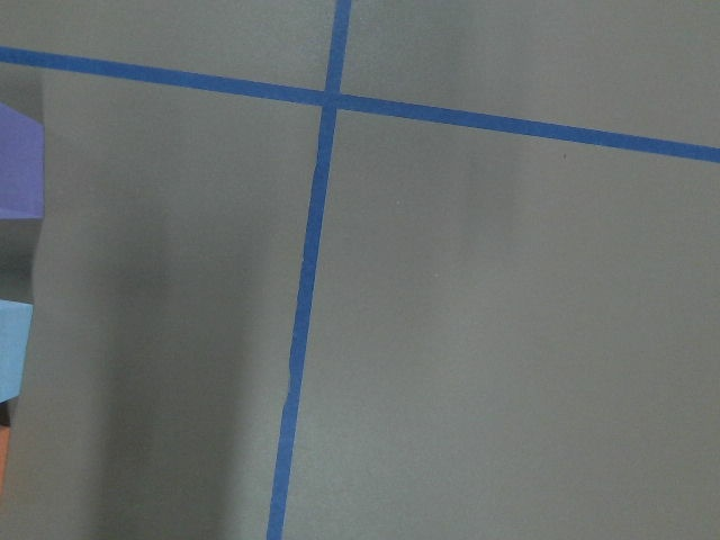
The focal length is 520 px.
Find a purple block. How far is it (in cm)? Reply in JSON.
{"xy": [20, 134], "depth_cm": 31.0}
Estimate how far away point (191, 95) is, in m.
0.341
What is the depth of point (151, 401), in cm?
33.9
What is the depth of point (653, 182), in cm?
36.1
